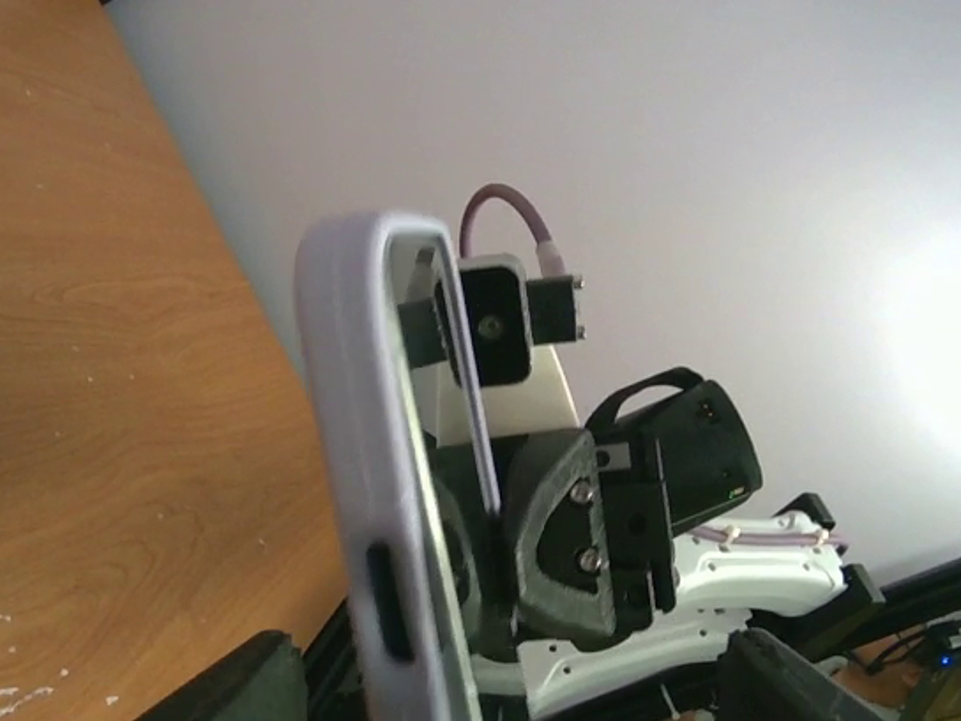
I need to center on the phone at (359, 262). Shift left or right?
left
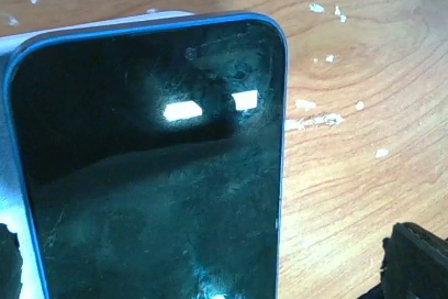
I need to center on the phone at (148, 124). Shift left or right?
left
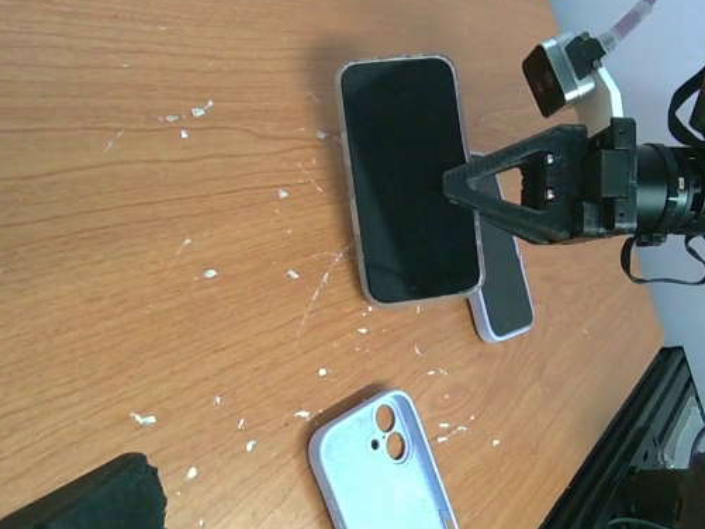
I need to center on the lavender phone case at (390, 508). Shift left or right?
left
